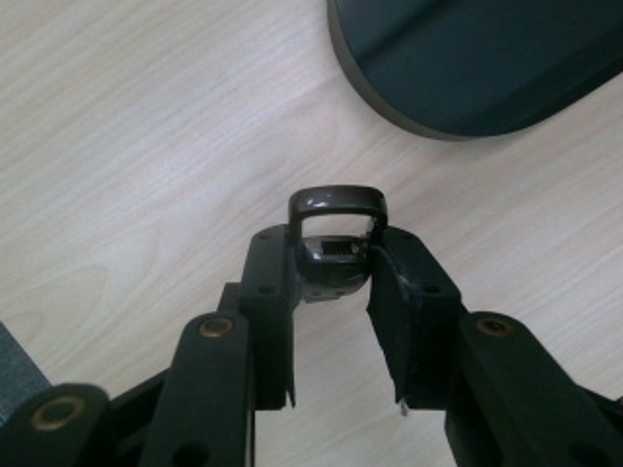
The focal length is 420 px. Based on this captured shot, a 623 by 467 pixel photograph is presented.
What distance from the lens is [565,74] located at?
24.7 cm

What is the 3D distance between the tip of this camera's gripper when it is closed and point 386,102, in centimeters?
13.2

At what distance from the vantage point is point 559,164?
25.5 centimetres

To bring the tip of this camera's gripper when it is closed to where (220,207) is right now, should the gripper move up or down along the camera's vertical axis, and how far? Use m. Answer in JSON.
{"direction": "up", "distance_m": 0.022}

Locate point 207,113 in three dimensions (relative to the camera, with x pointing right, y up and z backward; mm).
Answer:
(-59, 68, -237)

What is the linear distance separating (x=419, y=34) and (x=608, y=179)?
0.142 m

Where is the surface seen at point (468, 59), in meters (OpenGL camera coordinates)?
(0.088, 0.099, -0.242)

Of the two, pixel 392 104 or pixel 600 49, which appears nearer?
pixel 392 104

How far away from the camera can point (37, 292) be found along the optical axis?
24.2 cm

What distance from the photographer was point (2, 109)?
0.748 feet

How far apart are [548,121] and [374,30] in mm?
114

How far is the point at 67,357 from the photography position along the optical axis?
0.247 meters

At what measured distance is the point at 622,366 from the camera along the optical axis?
0.898 ft

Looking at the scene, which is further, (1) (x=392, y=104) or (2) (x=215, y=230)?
(2) (x=215, y=230)

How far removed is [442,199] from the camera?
0.252 meters

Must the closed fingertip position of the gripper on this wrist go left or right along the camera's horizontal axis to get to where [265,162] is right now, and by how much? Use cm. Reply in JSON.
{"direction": "left", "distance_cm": 3.2}

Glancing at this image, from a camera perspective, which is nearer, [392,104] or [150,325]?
[392,104]

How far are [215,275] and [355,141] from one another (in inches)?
4.47

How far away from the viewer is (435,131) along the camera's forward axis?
220mm

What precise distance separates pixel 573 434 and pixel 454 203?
0.703 feet

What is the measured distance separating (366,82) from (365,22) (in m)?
0.044

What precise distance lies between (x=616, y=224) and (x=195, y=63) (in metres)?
0.266

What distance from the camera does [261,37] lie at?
23.4cm

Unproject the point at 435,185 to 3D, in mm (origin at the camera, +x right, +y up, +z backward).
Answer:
(72, 28, -251)

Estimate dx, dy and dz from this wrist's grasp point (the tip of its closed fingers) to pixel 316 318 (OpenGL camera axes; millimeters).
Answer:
(-2, -45, -143)
